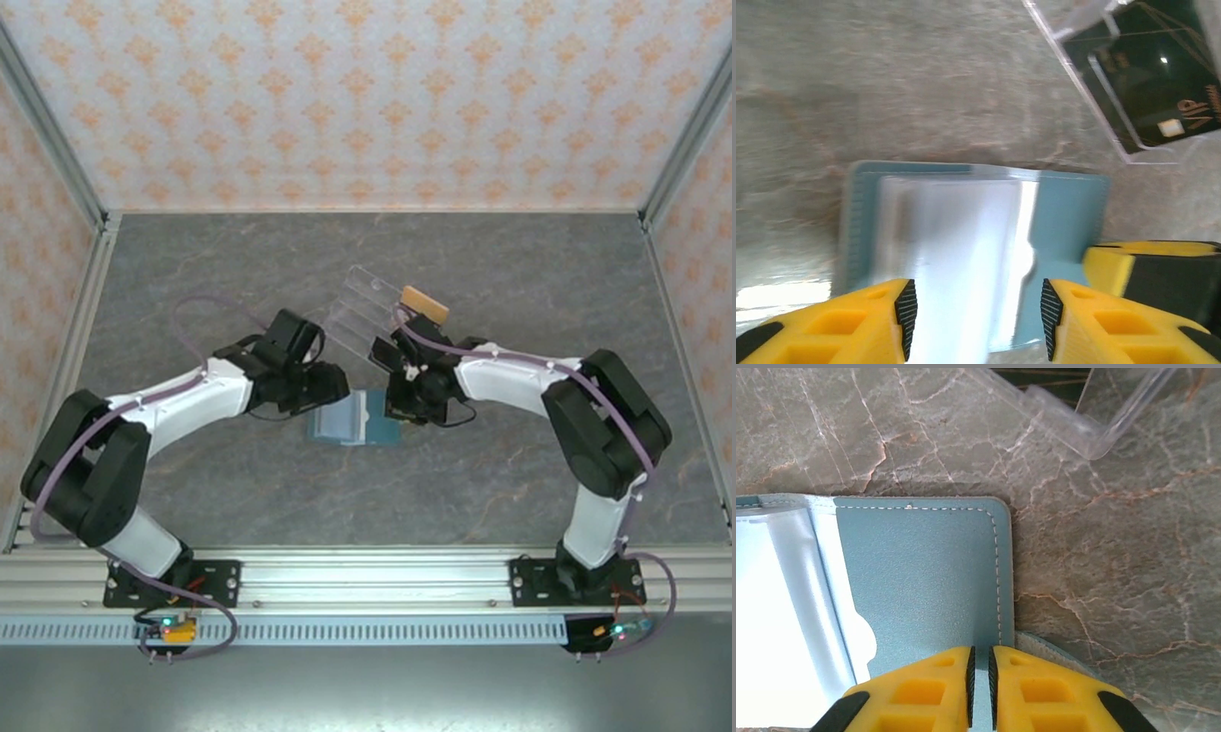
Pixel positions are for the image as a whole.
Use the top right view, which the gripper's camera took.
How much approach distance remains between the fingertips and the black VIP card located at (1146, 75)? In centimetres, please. ~8.9 centimetres
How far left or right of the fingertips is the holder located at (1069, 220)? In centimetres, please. right 5.4 centimetres
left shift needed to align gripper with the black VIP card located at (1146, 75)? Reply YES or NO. NO
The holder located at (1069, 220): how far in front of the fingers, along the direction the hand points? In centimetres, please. ~8.0 centimetres
